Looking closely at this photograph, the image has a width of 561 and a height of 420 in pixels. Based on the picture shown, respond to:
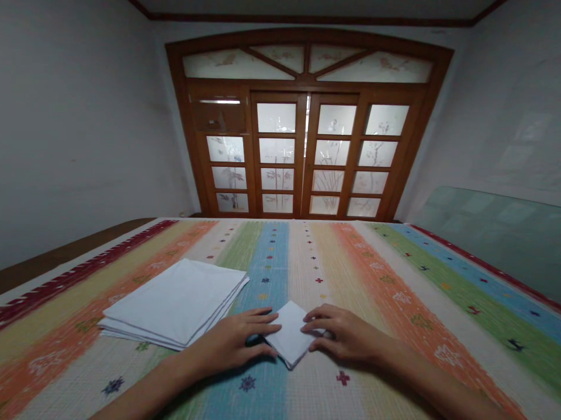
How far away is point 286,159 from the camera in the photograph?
2.200 meters

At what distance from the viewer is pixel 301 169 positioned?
222.4 cm

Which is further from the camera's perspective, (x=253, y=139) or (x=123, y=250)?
(x=253, y=139)

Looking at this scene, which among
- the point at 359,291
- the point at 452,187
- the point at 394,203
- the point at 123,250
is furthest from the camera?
the point at 394,203

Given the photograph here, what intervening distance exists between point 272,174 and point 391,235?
1794mm

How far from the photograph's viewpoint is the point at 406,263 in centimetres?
58.0

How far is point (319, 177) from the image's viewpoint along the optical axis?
7.462 ft

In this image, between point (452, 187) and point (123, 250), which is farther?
point (452, 187)

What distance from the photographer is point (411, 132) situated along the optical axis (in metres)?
1.861

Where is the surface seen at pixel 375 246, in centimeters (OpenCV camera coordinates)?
(37.6, 19.2, 69.1)

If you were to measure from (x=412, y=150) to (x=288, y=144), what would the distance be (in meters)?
1.429

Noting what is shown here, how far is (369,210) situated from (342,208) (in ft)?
1.196

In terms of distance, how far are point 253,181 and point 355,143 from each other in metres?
1.354

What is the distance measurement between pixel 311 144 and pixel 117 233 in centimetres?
199.2

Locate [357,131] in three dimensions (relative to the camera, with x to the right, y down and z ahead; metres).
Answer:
(0.856, -1.143, 1.953)

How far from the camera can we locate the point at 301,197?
7.984ft

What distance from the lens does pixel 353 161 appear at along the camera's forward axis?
213.7 cm

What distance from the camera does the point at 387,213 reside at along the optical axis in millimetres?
2448

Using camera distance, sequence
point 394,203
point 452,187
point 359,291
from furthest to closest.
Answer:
point 394,203, point 452,187, point 359,291

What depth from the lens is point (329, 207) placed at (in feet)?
8.354

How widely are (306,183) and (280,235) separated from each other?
1.693 meters

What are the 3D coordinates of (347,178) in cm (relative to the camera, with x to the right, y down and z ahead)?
(86.9, -53.8, 227.4)

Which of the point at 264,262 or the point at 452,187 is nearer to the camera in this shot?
the point at 264,262
